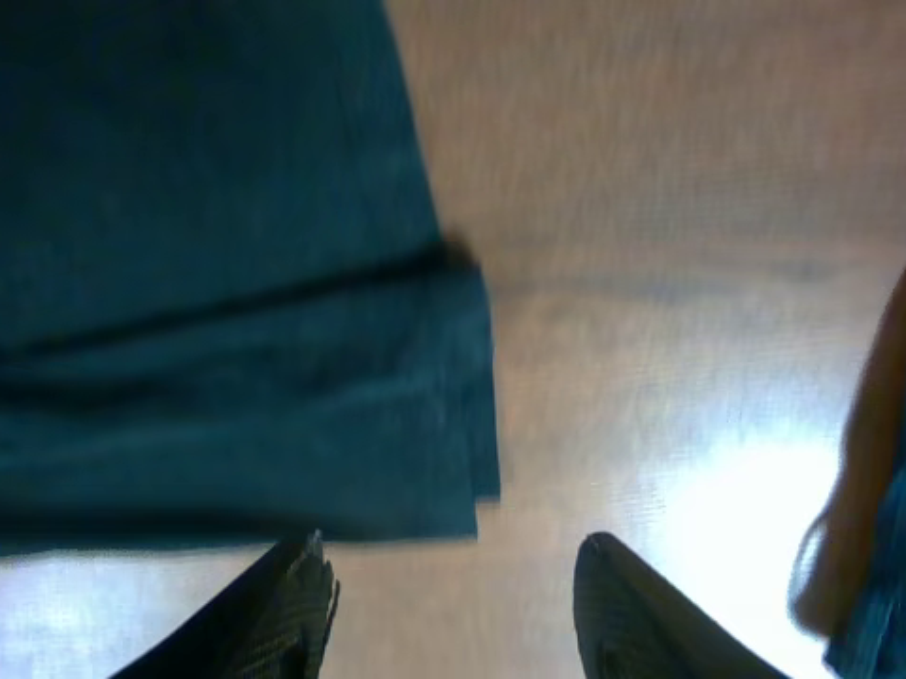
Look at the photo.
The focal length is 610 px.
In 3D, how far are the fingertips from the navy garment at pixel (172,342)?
18.8 centimetres.

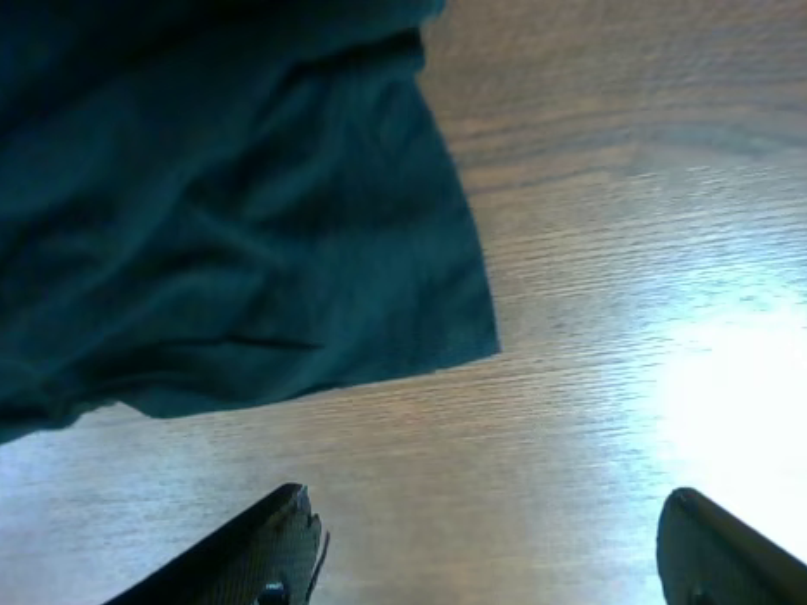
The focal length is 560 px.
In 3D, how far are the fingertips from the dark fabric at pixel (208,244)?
15.8 centimetres.

